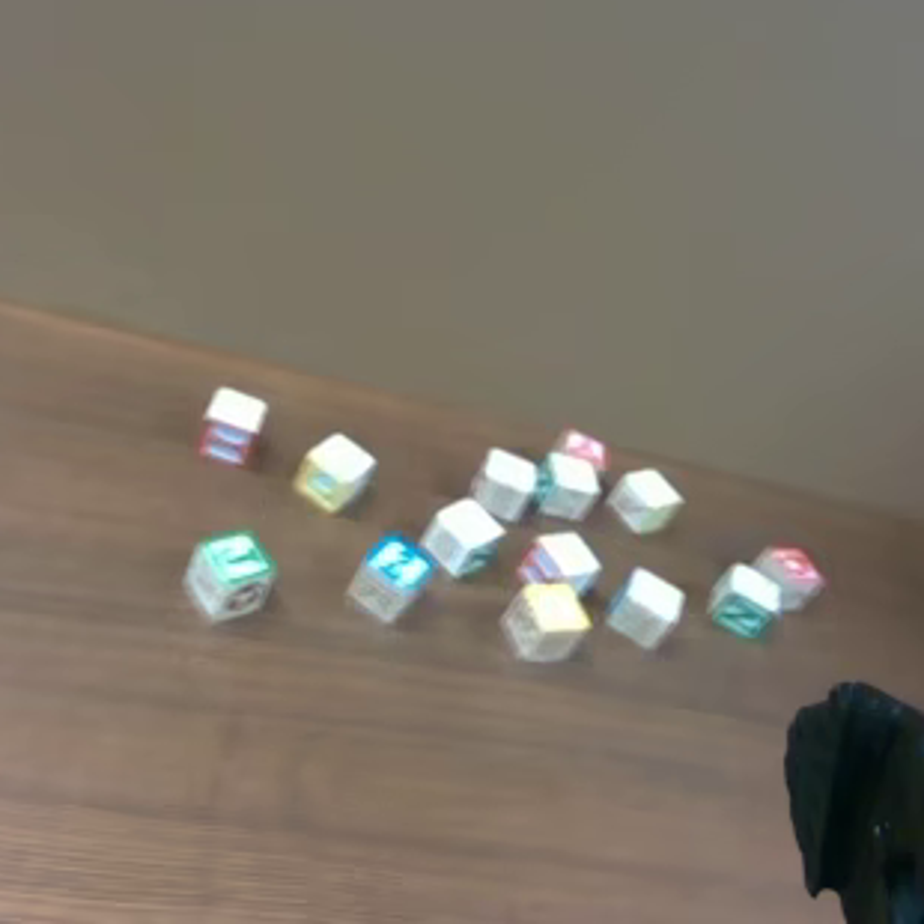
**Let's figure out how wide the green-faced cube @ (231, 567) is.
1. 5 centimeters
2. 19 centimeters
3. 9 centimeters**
1

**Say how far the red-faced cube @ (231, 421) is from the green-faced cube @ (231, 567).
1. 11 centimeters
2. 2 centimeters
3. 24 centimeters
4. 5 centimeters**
1

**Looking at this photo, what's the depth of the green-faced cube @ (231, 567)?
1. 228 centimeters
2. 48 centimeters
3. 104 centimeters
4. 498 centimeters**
2

